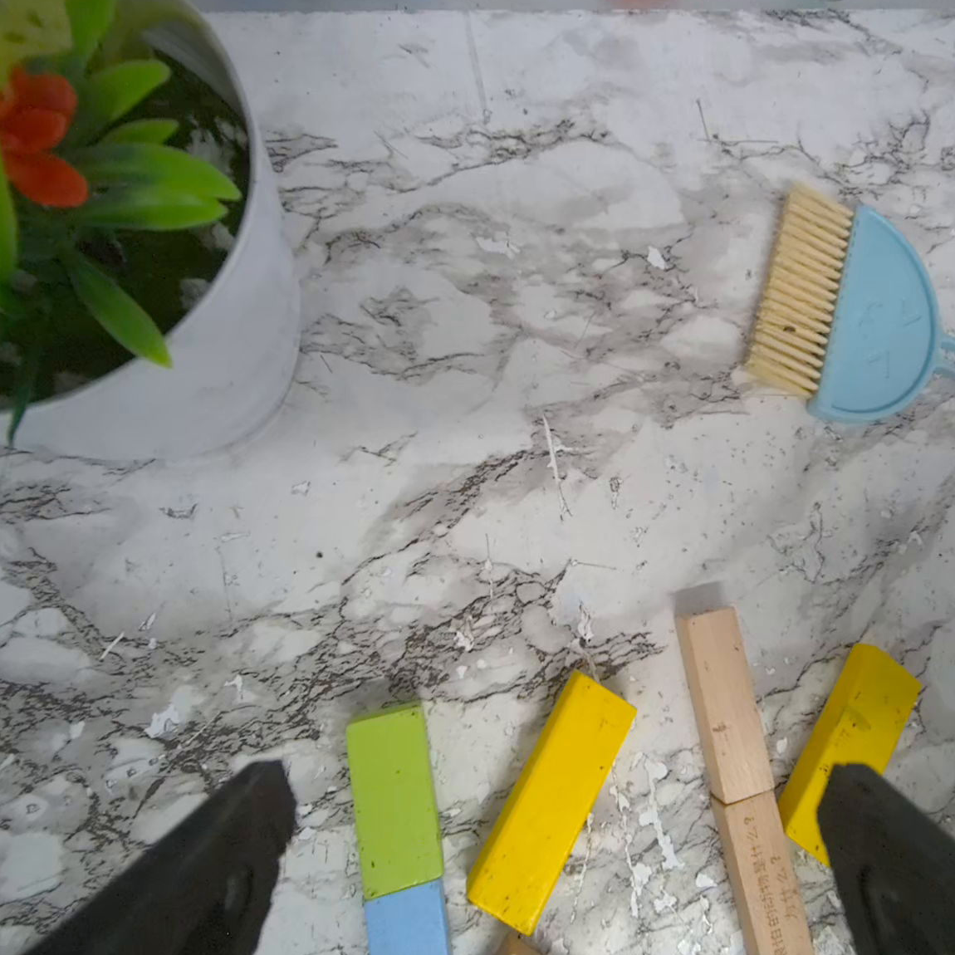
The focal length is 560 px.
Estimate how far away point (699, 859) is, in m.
0.252
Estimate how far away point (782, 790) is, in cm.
26.4
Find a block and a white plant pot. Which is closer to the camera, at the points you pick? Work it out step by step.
Block: pixel (530, 842), depth ≈ 22.4 cm
White plant pot: pixel (148, 413), depth ≈ 15.2 cm
Comparison: 15.2 < 22.4
Closer to the camera: white plant pot
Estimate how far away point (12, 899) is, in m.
0.203
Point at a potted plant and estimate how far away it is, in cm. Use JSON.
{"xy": [54, 136], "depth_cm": 10.1}
